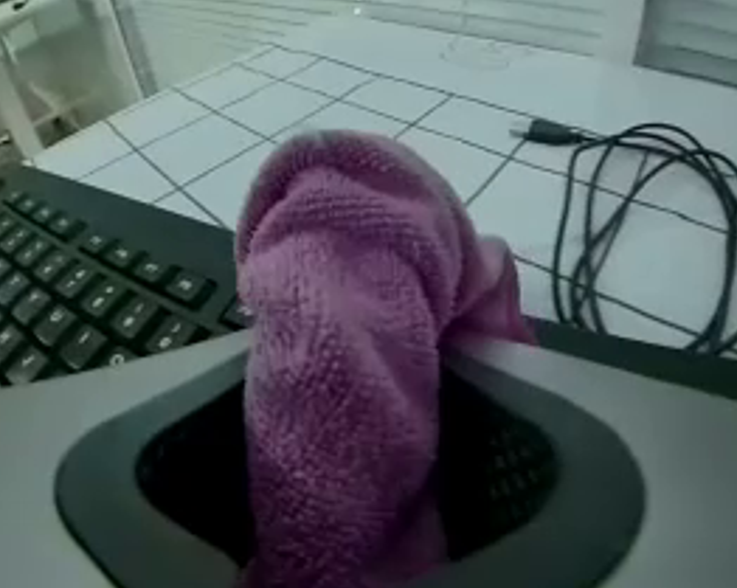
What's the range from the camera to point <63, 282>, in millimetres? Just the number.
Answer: 161
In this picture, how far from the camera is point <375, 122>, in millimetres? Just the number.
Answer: 265
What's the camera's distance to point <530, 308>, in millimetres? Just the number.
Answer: 170
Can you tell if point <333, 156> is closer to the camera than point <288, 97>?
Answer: Yes.
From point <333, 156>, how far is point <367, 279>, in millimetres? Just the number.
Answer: 26
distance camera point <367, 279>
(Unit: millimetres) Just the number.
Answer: 75
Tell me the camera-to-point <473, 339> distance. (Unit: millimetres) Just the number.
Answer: 104
